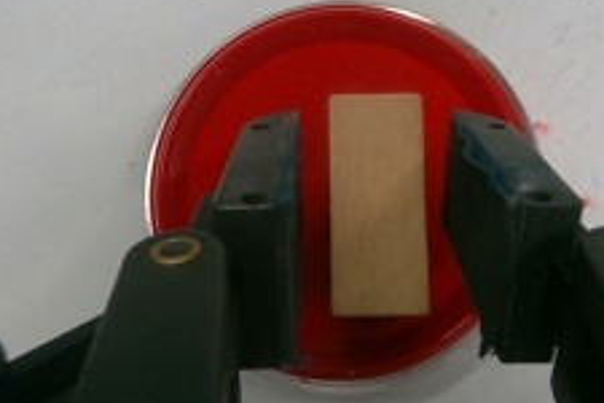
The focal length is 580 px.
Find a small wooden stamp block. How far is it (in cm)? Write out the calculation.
Location: (377, 205)
Edges: (376, 95), (380, 316)
Size in pixels = sqrt((380 - 376)^2 + (316 - 95)^2) = 221 px
True size: about 3.7 cm
Distance from the camera = focal length * true size / size in pixels = 580 * 3.7 / 221 = 9.7 cm
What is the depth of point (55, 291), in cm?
12.9
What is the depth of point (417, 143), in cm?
9.9
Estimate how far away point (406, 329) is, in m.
0.111
